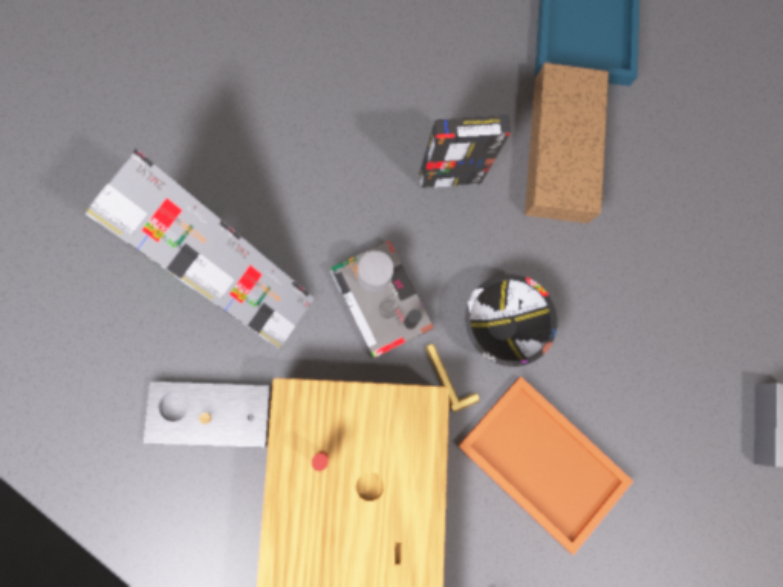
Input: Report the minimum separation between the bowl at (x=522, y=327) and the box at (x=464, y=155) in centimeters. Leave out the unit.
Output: 10
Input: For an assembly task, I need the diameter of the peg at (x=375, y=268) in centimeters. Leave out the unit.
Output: 3
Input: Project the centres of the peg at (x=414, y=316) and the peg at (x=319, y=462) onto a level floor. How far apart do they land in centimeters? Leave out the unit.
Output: 14
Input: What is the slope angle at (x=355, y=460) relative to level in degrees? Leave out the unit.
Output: 0
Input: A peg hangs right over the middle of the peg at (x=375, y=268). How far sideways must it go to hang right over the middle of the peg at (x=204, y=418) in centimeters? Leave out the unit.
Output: 19
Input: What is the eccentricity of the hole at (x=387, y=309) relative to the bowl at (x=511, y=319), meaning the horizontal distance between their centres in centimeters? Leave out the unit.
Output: 11
